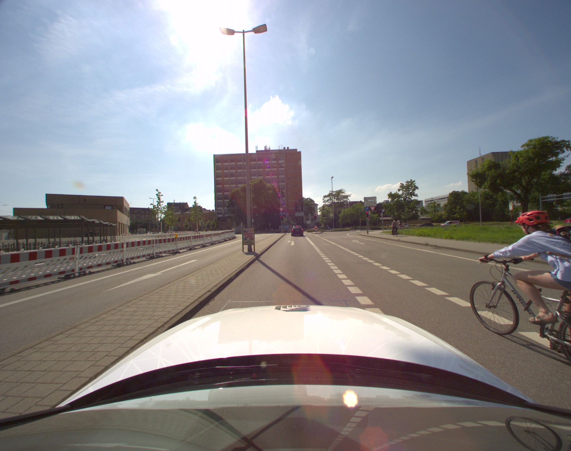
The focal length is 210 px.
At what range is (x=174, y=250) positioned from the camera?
1412cm

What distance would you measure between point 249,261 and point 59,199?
137 ft

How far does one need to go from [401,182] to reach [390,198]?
6256 mm

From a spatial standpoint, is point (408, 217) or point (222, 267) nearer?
point (222, 267)

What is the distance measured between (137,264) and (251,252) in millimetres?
5075

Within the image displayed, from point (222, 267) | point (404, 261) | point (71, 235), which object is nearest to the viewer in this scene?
point (222, 267)

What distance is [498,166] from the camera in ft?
93.8

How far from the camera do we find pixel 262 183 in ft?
258

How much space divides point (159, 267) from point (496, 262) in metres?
9.91

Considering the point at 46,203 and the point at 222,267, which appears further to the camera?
the point at 46,203

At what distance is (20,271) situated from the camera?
1001cm

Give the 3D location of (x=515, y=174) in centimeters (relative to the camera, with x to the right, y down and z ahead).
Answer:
(2869, -624, 2712)

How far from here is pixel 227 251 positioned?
13.2 m

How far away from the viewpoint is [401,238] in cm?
2042

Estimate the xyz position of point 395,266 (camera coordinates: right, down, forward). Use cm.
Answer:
(378, 150, 762)

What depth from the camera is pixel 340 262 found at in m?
8.66

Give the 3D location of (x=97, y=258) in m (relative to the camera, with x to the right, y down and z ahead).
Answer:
(-10.96, 1.94, 12.21)

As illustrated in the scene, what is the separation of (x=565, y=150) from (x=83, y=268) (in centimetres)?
4449

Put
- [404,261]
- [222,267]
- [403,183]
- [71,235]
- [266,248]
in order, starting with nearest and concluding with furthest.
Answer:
[222,267] → [404,261] → [266,248] → [71,235] → [403,183]

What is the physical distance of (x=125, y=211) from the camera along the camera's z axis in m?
41.9

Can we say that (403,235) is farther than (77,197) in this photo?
No

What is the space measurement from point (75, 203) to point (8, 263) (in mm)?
38164

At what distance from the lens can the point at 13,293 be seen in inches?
226
